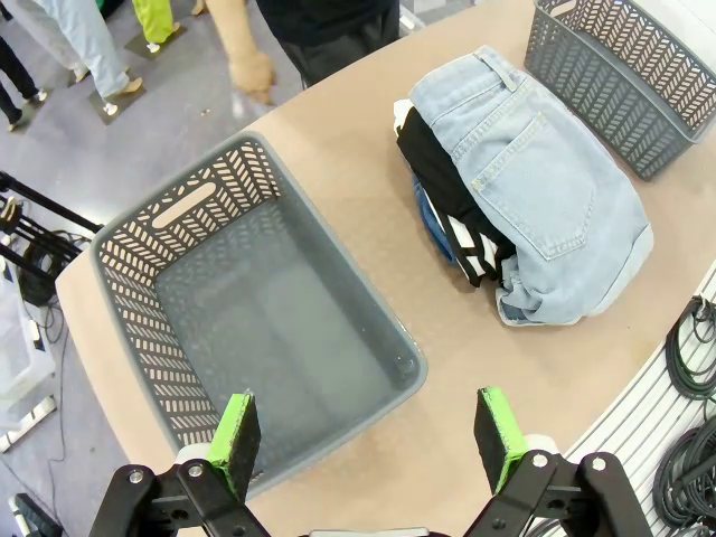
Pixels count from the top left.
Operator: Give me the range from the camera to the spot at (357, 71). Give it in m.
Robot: Depth: 0.568m.
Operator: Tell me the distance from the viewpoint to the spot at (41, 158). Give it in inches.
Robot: It's about 68.6in away.
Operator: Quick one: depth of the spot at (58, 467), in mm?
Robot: 1207mm, roughly.
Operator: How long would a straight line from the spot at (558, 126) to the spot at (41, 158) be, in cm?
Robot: Close to 247.4cm.
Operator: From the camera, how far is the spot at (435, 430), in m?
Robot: It's about 0.409m away.
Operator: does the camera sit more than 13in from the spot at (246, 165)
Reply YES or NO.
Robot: YES
